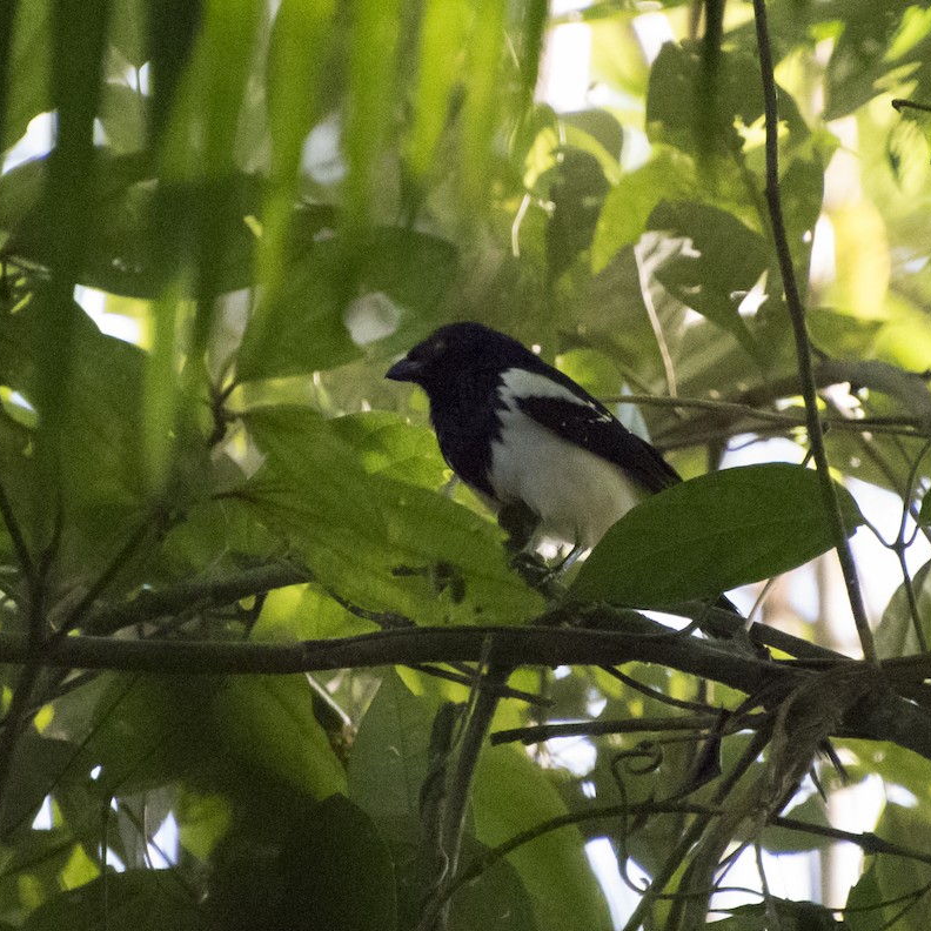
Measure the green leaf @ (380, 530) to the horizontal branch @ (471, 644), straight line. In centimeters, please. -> 8.3 cm or so.
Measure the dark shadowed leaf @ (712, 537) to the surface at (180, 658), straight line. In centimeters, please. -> 27.2 cm or so.
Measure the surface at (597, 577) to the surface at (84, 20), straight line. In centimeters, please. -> 46.5 cm or so.
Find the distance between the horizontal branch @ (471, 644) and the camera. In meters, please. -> Roughly 1.048 m from the viewpoint.
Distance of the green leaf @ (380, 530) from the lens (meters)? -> 1.013 m, roughly.
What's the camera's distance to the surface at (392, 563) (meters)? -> Its depth is about 1.033 m.
